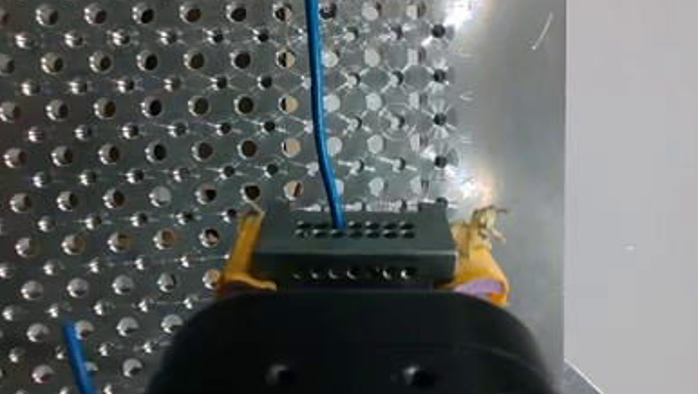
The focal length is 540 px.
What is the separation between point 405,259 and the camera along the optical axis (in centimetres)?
11.0

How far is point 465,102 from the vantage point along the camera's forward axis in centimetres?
25.8

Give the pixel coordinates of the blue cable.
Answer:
(320,116)

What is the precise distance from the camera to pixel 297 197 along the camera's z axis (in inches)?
10.03

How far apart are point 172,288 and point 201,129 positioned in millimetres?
76

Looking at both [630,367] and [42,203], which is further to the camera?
[630,367]

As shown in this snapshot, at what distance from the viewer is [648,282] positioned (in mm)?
283

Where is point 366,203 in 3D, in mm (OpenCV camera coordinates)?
(8, 3, 259)

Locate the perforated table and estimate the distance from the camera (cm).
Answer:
[107, 116], 24.5 cm

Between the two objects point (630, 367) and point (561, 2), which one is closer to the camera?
point (561, 2)

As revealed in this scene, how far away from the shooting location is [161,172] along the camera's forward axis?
248mm

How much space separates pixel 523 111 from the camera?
0.858 feet

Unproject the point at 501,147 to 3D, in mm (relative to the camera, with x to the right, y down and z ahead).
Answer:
(74, -24, 262)

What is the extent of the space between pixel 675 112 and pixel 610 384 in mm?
147

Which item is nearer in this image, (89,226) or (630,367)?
(89,226)

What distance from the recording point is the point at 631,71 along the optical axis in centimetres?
26.9

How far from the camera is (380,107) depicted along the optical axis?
0.254m

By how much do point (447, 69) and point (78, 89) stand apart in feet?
0.548

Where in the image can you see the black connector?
(346, 243)

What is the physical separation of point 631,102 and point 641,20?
0.039m
